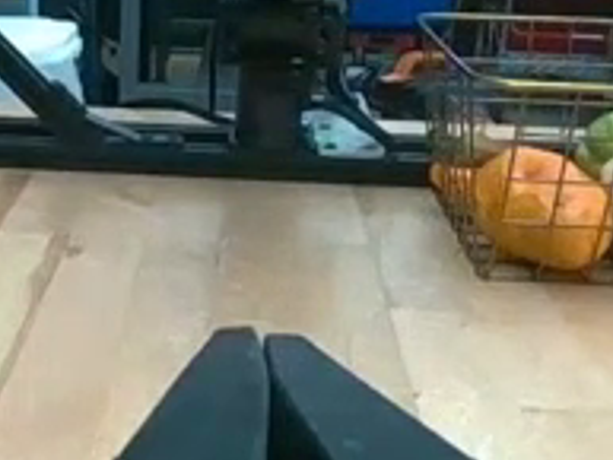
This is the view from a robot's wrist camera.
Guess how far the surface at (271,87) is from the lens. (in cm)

Roughly 75.3 cm.

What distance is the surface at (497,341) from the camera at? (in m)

The camera is 0.548 m from the surface at (497,341).

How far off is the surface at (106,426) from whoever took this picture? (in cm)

The depth is 43.6 cm.

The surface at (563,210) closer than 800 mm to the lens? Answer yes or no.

yes

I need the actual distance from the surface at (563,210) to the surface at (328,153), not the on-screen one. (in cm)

Around 20.9 cm.

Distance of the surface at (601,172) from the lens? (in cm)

63.1 cm from the camera.

